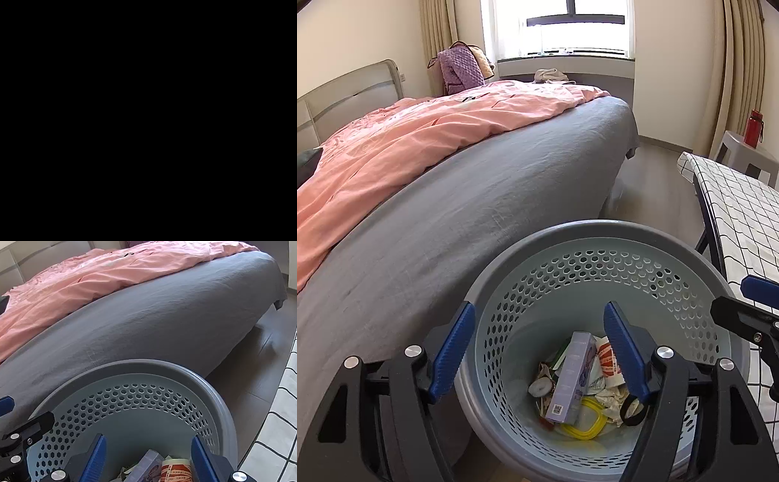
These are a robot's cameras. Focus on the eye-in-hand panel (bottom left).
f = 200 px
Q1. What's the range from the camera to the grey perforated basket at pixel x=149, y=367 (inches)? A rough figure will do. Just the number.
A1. 11

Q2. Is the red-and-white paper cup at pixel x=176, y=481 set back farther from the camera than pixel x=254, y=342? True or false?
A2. False

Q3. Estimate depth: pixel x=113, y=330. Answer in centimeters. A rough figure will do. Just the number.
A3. 37

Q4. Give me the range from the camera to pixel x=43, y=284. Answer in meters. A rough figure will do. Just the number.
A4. 1.00

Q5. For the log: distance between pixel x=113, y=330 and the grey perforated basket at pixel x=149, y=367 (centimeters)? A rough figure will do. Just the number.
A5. 14

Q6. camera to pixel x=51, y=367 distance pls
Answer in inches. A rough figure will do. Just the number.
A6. 12

